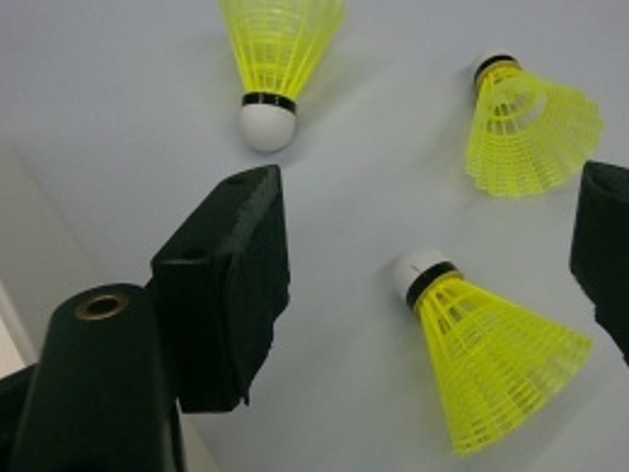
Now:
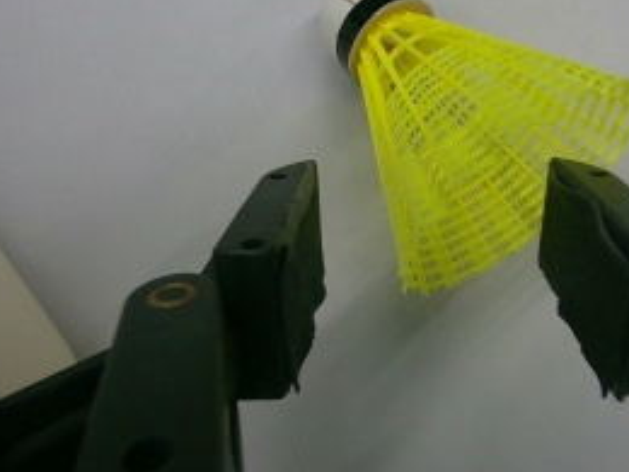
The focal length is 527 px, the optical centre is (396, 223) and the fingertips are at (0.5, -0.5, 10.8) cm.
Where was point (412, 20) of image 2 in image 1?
[455, 284]
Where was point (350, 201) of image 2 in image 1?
[408, 391]
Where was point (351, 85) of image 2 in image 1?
[408, 314]
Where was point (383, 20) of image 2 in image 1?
[438, 283]
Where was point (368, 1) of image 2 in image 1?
[430, 271]
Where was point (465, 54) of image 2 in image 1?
[491, 312]
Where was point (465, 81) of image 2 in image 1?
[496, 333]
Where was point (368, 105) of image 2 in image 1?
[428, 334]
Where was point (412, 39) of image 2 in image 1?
[457, 299]
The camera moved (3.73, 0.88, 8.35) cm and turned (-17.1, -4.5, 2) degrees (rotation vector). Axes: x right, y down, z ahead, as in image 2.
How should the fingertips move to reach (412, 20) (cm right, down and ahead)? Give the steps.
Same point in image 1: (455, 284)
Lens distortion: small
Corrected for the turn = (455, 284) rotated by (17.1, 4.5, -2) degrees = (498, 122)
Disparity in y = 122 - 20 = 102 px
Pixels from centre = 122 - 223 = -101 px
Depth = (focal length × move down - pixels from centre × move ahead) / disparity = (527 × 0.88 - (-101) × 8.35) / 102 = (463.76 - (-843.35)) / 102 = 1307.11 / 102 = 12.8 cm
Right of the camera = (x - centre x) × depth / focal length = (412 - 396) × 12.8 / 527 = 0.4 cm
Down from the camera = (y - centre y) × depth / focal length = (20 - 223) × 12.8 / 527 = -4.9 cm
From the fingertips = (right, down, depth) - fingertips = (0.4, -4.9, 12.8) - (0.5, -0.5, 10.8) = (-0.1, -4.4, 2.0) cm
Between the fingers? no
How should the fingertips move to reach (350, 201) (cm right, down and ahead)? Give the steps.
Same point in image 1: (408, 391)
Lens distortion: small
Corrected for the turn = (408, 391) rotated by (17.1, 4.5, -2) degrees = (451, 228)
Disparity in x = 451 - 350 = 101 px
Pixels from centre = 451 - 396 = 55 px
Depth = (focal length × move right - pixels from centre × move ahead) / disparity = (527 × 3.73 - 55 × 8.35) / 101 = (1965.71 - 459.25) / 101 = 1506.46 / 101 = 14.9 cm
Right of the camera = (x - centre x) × depth / focal length = (350 - 396) × 14.9 / 527 = -1.3 cm
Down from the camera = (y - centre y) × depth / focal length = (201 - 223) × 14.9 / 527 = -0.6 cm
From the fingertips = (right, down, depth) - fingertips = (-1.3, -0.6, 14.9) - (0.5, -0.5, 10.8) = (-1.8, -0.1, 4.1) cm
Between the fingers? no
